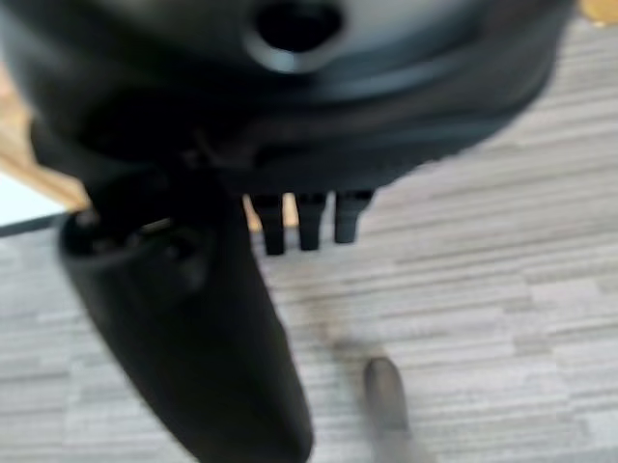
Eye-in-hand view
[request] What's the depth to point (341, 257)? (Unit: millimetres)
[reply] The depth is 602 millimetres.
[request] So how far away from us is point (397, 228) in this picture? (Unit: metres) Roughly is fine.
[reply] I'd say 0.60 metres.
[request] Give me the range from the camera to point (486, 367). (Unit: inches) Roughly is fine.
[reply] Estimated at 20 inches.
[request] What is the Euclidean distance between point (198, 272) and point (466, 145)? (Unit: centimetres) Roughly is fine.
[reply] About 7 centimetres, straight-line.
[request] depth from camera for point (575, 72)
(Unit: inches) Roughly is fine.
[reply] Point (575, 72) sits about 25 inches away.
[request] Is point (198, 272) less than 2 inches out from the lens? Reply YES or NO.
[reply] NO.
